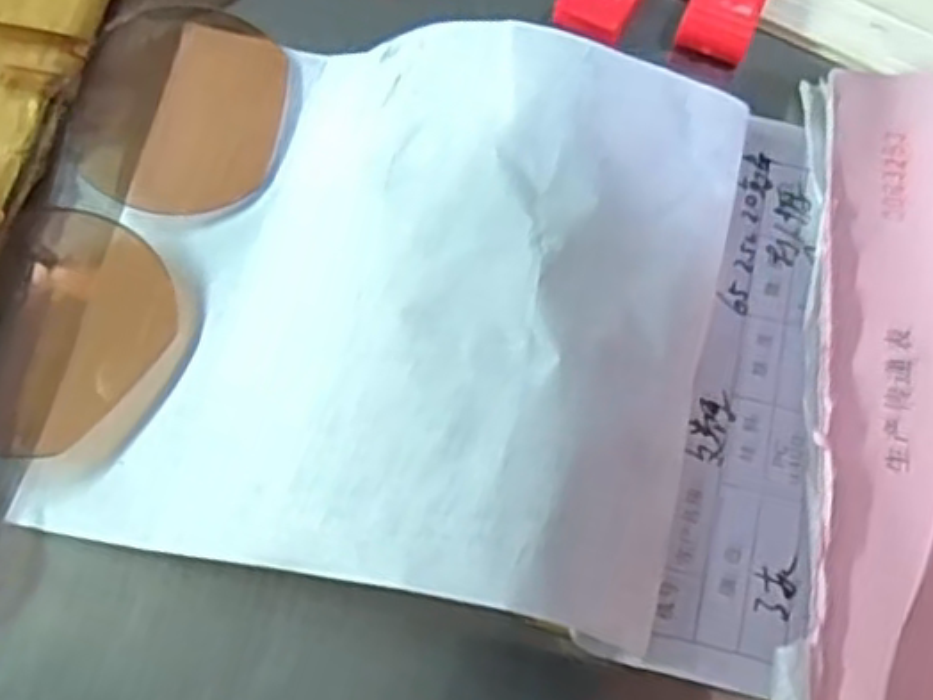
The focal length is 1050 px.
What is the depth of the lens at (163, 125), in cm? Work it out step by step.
Edges: (70, 115), (285, 115)
True size: about 6.0 cm
Apparent size = 285 - 70 = 215 px
Distance from the camera = focal length * true size / apparent size = 1050 * 6.0 / 215 = 29.3 cm
